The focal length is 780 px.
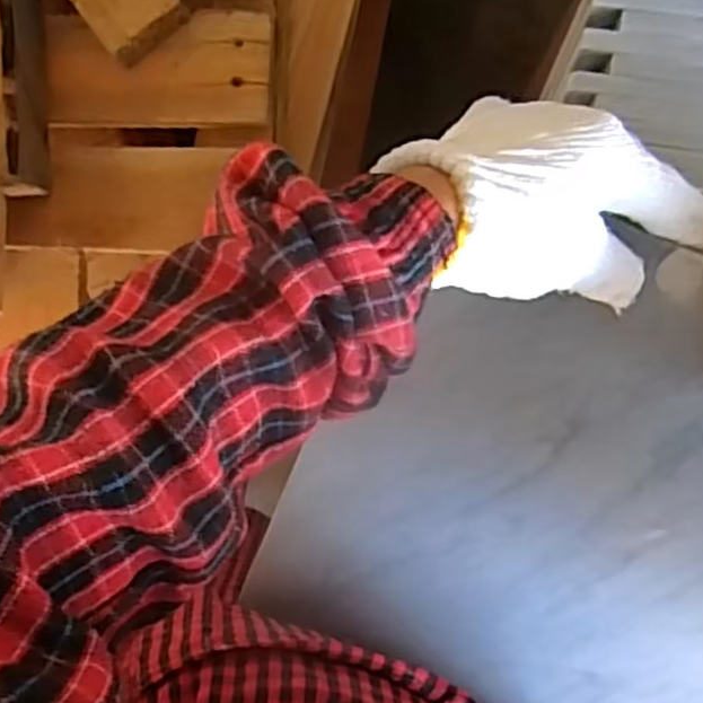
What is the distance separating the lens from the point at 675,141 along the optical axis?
1.380 feet

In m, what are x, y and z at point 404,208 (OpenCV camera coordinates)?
(0.016, -0.045, 0.261)

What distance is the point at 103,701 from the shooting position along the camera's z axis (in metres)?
0.181

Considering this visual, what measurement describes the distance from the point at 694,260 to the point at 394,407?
14.8 cm

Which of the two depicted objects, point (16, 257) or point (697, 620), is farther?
point (16, 257)

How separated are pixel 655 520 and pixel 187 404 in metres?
0.273

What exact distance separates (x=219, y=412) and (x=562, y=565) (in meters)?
0.263

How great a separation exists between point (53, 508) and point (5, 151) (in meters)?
0.417

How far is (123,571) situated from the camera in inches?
8.37

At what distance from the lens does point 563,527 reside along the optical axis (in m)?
0.409

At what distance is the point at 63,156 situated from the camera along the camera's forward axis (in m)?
0.592

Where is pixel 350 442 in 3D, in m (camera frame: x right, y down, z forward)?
(-0.002, 0.050, 0.414)

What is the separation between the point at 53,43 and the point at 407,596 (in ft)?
1.534

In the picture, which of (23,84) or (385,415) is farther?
(23,84)

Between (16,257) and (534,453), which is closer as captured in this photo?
(534,453)

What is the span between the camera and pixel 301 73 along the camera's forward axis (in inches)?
26.79

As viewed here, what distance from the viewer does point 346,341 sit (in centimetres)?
23.8

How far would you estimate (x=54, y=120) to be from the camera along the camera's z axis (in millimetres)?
583

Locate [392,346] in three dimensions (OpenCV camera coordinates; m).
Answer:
(0.012, 0.000, 0.245)

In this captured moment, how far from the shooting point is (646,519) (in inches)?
15.50

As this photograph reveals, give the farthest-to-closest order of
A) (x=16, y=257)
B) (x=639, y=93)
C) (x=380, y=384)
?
(x=16, y=257)
(x=639, y=93)
(x=380, y=384)

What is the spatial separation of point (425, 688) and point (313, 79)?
19.87 inches

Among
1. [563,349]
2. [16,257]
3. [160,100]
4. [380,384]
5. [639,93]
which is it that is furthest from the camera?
[160,100]
